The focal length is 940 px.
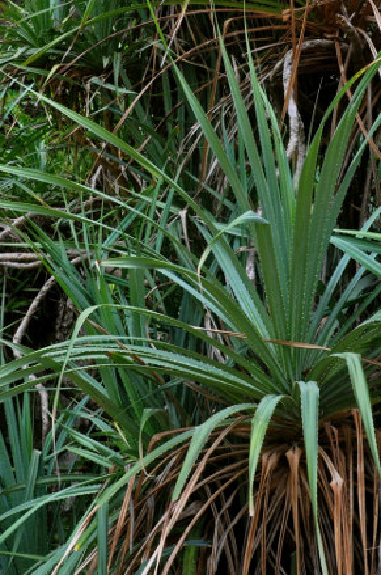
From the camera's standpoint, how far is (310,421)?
163cm

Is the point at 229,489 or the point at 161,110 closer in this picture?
the point at 229,489

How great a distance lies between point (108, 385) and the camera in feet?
7.23

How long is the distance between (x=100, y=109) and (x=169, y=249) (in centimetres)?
54

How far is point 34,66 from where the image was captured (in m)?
3.08

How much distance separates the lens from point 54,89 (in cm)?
305

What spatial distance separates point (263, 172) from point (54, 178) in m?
0.46

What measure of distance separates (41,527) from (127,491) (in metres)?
0.72

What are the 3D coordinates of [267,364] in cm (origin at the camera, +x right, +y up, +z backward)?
(15, -15, -189)

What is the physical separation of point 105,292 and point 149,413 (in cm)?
30

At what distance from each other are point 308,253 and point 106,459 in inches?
27.0

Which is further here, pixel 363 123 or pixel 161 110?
pixel 161 110

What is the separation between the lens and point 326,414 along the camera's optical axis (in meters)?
1.96

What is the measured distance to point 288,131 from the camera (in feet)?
7.91

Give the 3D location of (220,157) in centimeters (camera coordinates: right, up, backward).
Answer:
(6, 26, -191)

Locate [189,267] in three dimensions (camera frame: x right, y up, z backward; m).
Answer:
(0.00, 0.05, -2.18)

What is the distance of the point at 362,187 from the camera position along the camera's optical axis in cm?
258

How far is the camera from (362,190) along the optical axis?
8.46 ft

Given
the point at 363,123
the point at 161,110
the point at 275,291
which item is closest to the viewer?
the point at 275,291

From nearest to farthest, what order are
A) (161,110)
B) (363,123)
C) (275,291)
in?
(275,291) → (363,123) → (161,110)

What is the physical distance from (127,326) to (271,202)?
22.0 inches

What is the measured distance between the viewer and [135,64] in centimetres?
296

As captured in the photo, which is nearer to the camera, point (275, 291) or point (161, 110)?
point (275, 291)
